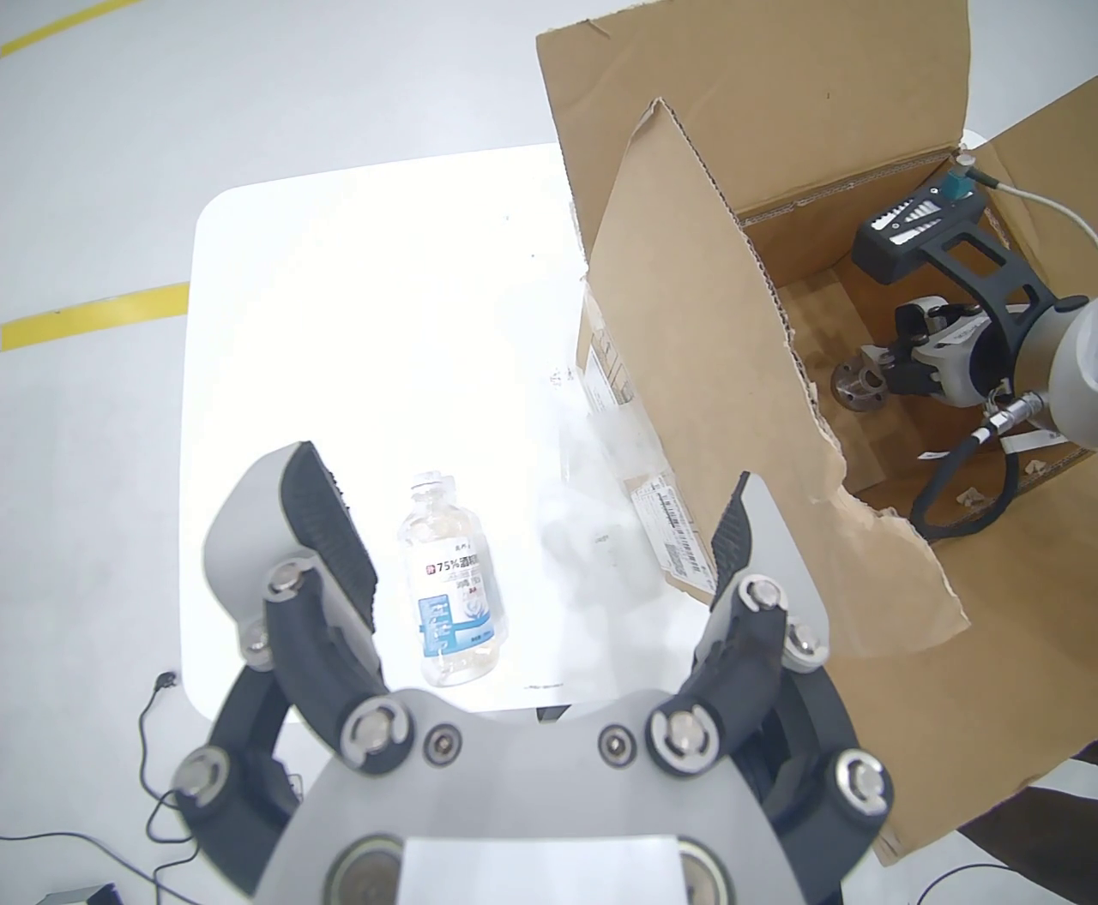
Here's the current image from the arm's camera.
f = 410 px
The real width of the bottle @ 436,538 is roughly 6.2 centimetres.
